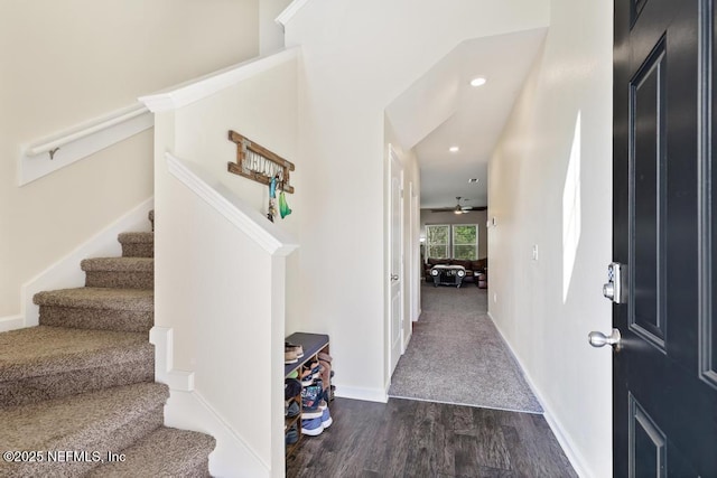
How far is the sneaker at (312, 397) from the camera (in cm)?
205.9
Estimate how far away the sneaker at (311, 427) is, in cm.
202.1
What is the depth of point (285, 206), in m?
2.314
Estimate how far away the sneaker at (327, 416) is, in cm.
211.6
